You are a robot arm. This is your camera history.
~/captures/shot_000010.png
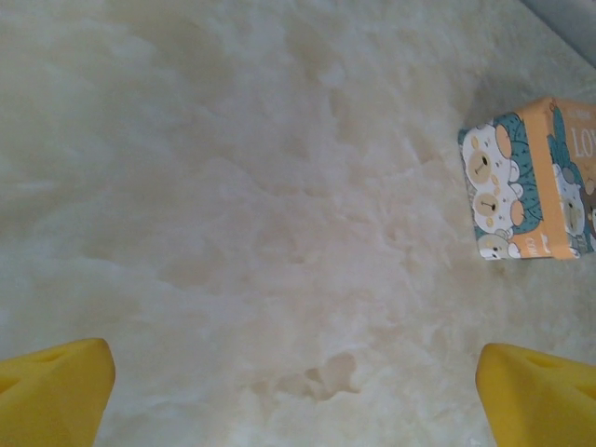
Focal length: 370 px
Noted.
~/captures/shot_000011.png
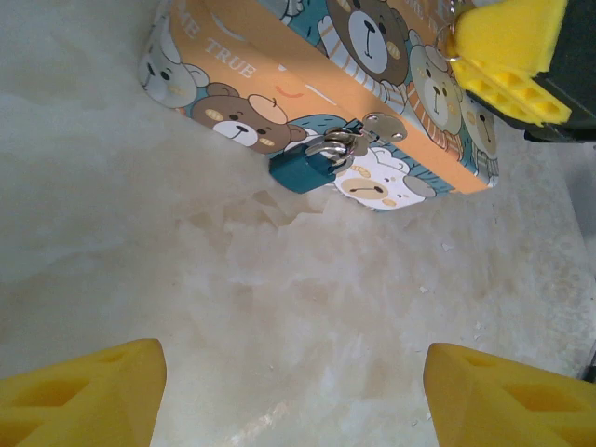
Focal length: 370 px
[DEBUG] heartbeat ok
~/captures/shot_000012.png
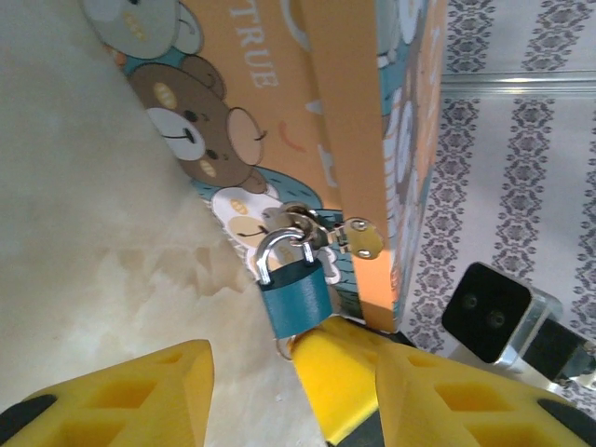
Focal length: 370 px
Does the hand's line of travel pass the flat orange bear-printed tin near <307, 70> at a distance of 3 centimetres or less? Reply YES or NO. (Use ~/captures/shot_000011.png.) NO
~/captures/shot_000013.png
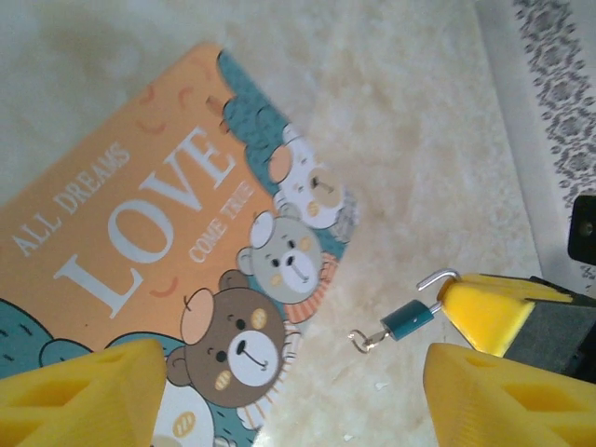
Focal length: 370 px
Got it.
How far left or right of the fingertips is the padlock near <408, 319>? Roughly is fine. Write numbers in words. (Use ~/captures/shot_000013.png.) Right by six centimetres
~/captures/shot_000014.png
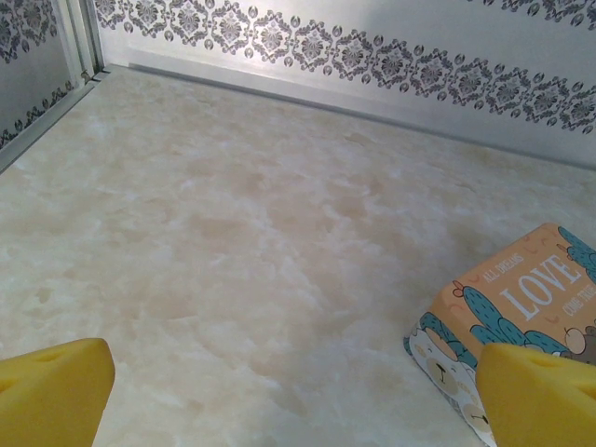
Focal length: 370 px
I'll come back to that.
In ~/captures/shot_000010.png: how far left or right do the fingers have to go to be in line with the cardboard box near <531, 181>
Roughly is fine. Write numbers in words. Right by nineteen centimetres
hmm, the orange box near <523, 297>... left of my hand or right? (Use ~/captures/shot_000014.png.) Right
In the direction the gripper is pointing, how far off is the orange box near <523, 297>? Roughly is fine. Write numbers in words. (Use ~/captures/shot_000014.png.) Fifteen centimetres
